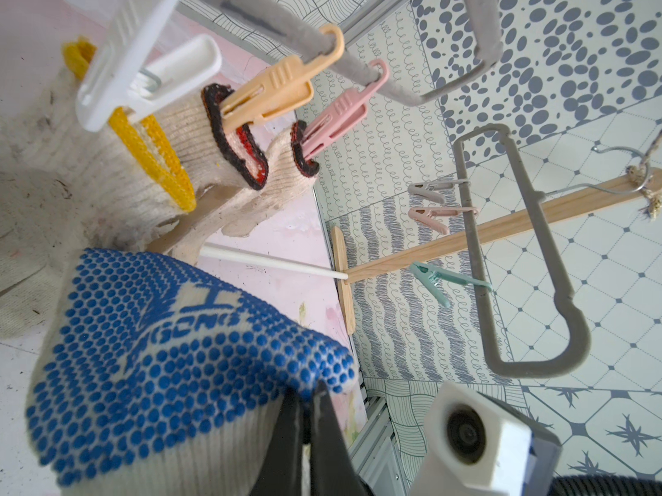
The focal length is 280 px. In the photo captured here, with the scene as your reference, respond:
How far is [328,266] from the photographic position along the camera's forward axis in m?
0.576

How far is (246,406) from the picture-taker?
0.084 metres

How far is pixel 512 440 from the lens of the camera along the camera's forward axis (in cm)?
12.0

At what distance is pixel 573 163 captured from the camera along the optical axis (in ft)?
1.427

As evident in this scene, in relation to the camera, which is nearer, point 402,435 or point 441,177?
point 441,177

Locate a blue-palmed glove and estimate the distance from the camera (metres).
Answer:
(171, 364), 0.086 metres

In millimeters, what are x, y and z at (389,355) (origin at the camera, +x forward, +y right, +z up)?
(625, 123, -218)

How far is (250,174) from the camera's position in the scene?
16.9 cm

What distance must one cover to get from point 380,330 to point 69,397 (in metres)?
0.594

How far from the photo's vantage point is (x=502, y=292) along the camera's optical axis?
0.500m

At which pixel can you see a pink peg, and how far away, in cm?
(339,116), 17.6 cm

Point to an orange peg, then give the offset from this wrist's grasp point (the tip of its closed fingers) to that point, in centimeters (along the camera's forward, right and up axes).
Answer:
(270, 94), offset (3.6, -2.1, 11.8)

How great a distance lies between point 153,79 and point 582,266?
556 millimetres

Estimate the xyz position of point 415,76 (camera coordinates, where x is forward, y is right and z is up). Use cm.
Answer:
(53.7, 15.6, 30.5)

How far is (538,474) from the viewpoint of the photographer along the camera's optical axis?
12.4cm

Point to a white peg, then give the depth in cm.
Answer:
(129, 73), 8.8 cm

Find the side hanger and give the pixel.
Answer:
[533,368]

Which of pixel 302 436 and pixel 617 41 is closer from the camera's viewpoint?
pixel 302 436

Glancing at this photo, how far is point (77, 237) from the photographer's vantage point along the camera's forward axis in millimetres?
141

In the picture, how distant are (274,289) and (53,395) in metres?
0.356

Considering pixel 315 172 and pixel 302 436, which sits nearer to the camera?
pixel 302 436

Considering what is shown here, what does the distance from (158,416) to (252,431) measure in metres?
0.028
